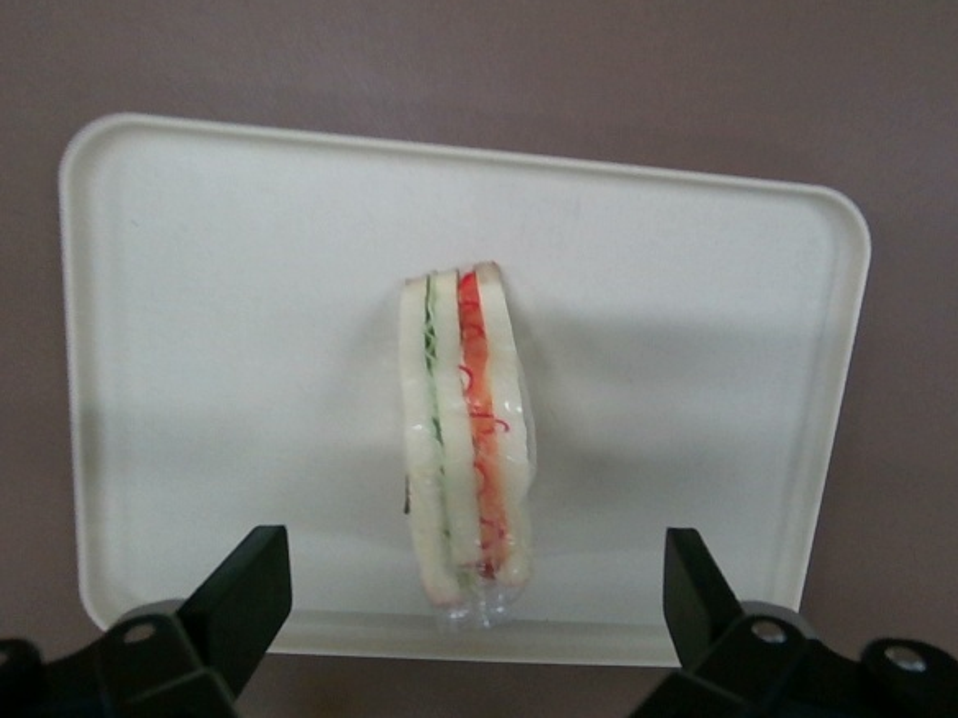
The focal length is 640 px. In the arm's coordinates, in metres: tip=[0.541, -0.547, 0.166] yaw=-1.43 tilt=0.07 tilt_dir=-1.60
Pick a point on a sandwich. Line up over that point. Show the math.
Sandwich: at (468, 441)
Where the gripper would land: (482, 417)
Gap right in the image ≈ -0.006 m
Gap up in the image ≈ -0.009 m
Image right, in the arm's axes = (cos(yaw), sin(yaw)) = (cos(-1.43), sin(-1.43)) = (0.140, -0.990)
Image up, in the arm's axes = (-sin(yaw), cos(yaw)) = (0.990, 0.140)
Move = gap right × image right + gap up × image up = -0.006 × (0.140, -0.990) + (-0.009) × (0.990, 0.140) = (-0.010, 0.005) m
New position = tip + move = (0.541, -0.547) + (-0.010, 0.005) = (0.531, -0.542) m
Length of the move = √((-0.010)² + 0.005²) = 0.011 m
Lined up before the move (within 0.02 m)? 0.011 < 0.02, so yes
